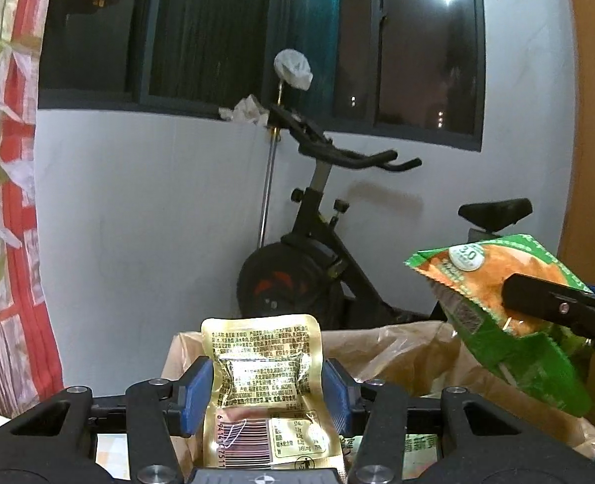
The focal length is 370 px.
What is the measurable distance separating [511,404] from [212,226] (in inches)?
51.58

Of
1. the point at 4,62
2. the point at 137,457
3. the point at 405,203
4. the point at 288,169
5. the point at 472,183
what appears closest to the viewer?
the point at 137,457

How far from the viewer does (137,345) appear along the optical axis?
118.3cm

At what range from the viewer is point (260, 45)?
166.3 cm

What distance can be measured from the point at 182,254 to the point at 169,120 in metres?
0.49

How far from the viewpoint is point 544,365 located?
158 mm

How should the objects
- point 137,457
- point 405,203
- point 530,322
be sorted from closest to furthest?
point 137,457 → point 530,322 → point 405,203

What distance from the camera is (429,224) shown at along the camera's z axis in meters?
1.38

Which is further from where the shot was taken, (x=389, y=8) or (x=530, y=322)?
(x=389, y=8)

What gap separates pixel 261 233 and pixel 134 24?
1067 millimetres

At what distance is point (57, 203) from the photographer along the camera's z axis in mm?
849

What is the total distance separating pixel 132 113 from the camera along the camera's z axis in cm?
103.8

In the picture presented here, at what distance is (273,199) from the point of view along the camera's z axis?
1.73m

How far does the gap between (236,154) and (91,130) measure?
26.51 inches

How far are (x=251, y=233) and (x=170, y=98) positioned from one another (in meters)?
0.69

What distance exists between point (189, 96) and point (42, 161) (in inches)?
29.10

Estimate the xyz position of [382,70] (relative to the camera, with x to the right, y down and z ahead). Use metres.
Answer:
(0.391, -0.772, 1.523)

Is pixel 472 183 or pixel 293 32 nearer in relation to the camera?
pixel 472 183

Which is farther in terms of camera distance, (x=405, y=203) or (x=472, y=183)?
(x=405, y=203)

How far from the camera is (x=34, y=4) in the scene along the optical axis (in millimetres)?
435

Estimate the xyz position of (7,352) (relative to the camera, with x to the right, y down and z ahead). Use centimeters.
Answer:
(-48.8, 17.7, 46.5)

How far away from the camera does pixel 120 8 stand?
1.04 meters

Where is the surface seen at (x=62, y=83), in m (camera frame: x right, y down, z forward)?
(-0.725, -0.527, 0.934)
